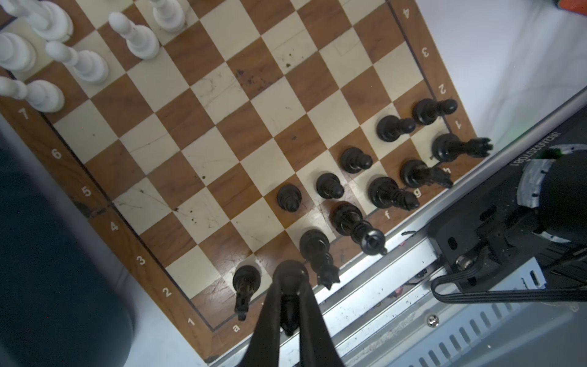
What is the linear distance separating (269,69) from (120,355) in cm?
18.9

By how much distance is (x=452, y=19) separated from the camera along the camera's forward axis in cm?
14.8

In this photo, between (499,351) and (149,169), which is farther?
(499,351)

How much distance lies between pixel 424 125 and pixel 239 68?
0.12 m

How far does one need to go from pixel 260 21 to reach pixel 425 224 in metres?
0.18

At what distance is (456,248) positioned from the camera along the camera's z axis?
0.16 meters

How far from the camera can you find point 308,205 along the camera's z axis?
0.448ft

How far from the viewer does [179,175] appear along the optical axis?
12.8 centimetres

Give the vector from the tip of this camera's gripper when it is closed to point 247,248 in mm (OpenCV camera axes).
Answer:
(-28, -8, 42)

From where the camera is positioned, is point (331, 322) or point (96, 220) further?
point (331, 322)

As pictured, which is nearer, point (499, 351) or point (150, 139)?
point (150, 139)

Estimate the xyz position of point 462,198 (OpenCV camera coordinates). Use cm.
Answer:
(13.7, 1.5, 16.4)

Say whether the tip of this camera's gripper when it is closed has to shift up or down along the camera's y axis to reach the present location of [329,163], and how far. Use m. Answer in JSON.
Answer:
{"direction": "up", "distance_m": 0.060}

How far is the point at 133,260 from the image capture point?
0.428 ft

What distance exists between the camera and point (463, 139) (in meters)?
0.14

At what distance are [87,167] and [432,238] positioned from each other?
241 mm

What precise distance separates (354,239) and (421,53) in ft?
0.39

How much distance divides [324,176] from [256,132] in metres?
0.05

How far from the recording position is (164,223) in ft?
0.42

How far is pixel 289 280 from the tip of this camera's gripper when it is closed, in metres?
0.009

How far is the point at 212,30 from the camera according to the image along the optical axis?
0.12 metres

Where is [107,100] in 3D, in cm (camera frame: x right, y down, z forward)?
(-10.7, -4.2, 12.0)

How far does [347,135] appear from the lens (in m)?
0.13

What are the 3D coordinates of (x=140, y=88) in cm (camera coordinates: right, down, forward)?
(-8.8, -4.9, 12.1)

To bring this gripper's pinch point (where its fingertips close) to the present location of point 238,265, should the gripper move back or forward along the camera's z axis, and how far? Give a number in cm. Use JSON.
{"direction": "forward", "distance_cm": 4.3}
